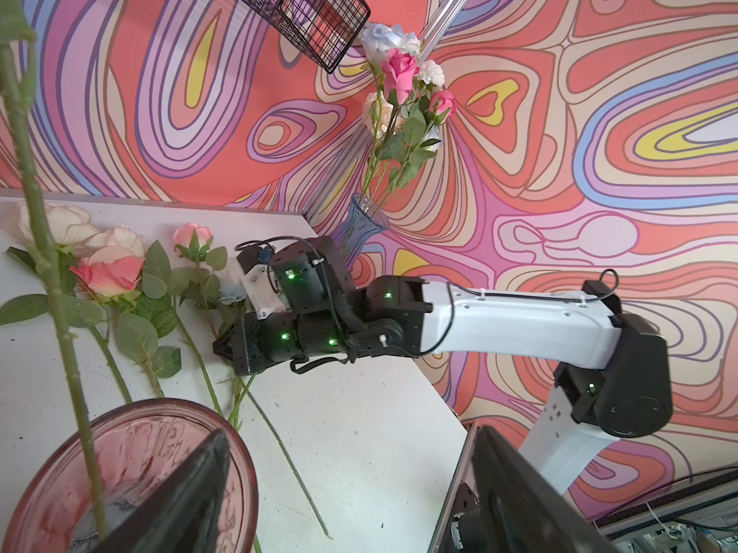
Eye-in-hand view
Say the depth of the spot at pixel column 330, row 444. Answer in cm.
48.1 centimetres.
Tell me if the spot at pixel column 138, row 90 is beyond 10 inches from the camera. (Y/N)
Y.
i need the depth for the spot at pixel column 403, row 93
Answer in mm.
429 millimetres.
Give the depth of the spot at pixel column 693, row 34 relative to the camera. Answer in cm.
56.9 centimetres.
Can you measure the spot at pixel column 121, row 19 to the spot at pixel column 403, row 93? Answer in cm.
38.2 centimetres.
